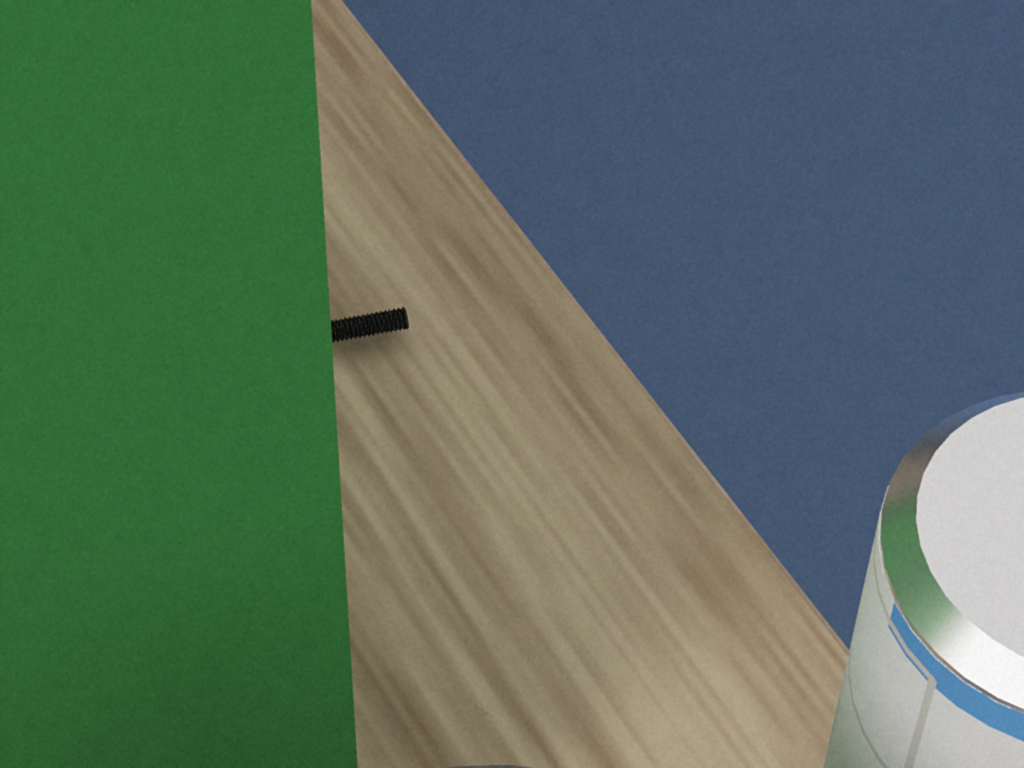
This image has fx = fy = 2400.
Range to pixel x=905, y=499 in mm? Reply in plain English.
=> It's 305 millimeters away.
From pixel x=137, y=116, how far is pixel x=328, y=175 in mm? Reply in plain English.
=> Somewhere around 291 millimeters.
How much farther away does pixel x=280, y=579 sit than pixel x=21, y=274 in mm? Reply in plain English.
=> 61 millimeters behind.
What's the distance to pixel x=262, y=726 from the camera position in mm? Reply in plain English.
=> Somewhere near 329 millimeters.
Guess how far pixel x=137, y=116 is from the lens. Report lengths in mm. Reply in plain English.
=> 238 millimeters or so.
